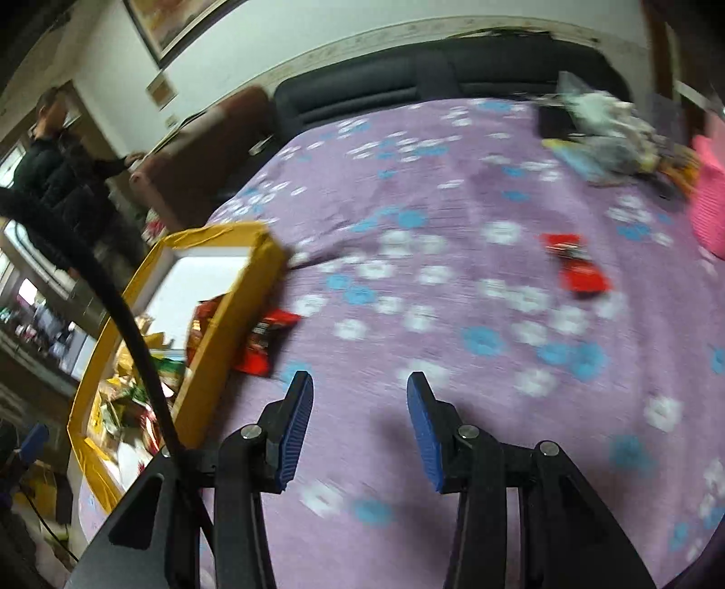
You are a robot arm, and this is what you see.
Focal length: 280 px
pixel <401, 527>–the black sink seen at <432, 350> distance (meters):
Not in frame.
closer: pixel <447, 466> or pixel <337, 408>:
pixel <447, 466>
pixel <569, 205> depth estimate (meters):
0.182
